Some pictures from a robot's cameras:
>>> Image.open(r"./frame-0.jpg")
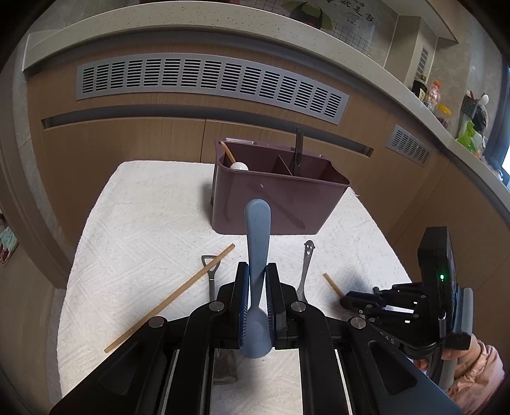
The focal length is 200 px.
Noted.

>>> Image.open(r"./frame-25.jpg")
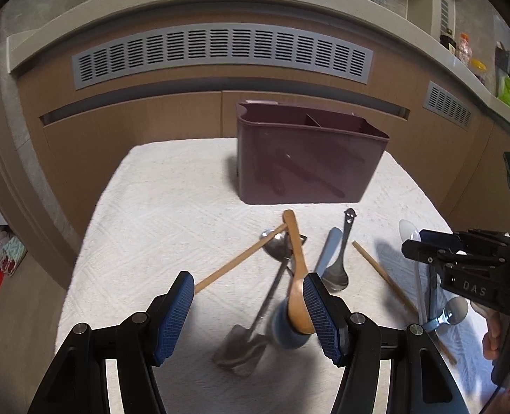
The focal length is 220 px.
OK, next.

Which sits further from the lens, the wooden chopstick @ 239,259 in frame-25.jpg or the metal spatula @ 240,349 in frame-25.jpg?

The wooden chopstick is farther.

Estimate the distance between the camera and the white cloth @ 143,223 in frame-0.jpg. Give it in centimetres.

It's roughly 24 cm from the lens.

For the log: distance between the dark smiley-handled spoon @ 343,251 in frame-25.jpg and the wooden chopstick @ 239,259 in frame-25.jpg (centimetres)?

They're about 11 cm apart.

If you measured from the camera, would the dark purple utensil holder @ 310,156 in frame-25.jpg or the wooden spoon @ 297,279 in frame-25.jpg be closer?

The closer one is the wooden spoon.

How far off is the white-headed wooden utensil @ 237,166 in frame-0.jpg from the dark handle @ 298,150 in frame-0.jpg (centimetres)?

Straight line: 12 cm.

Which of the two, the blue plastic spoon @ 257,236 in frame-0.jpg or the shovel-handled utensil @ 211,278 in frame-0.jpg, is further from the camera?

That would be the shovel-handled utensil.

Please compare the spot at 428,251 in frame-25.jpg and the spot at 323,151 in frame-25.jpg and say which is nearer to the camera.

The spot at 428,251 in frame-25.jpg is closer.

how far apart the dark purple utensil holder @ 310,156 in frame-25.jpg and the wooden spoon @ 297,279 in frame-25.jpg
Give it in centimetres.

I'd say 13 cm.

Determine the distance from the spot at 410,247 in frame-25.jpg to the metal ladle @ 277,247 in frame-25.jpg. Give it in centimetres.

About 14 cm, straight-line.

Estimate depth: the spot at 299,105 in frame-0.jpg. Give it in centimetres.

That's 35 cm.

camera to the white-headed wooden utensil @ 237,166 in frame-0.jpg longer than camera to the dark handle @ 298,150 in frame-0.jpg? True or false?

false

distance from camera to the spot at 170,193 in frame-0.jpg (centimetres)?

Estimated at 30 cm.

